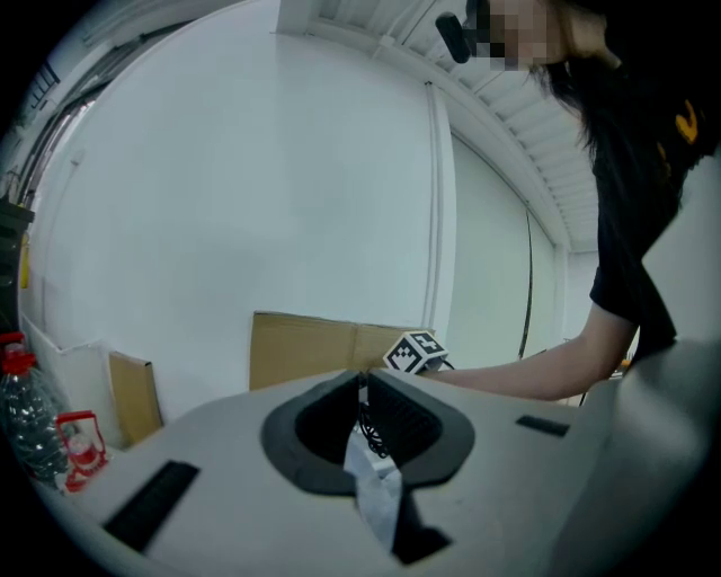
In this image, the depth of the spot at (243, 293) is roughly 16.2 in.
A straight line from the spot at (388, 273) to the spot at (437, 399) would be 20.6 in long.
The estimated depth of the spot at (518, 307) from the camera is 52.4 in.
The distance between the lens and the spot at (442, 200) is 25.7 in.
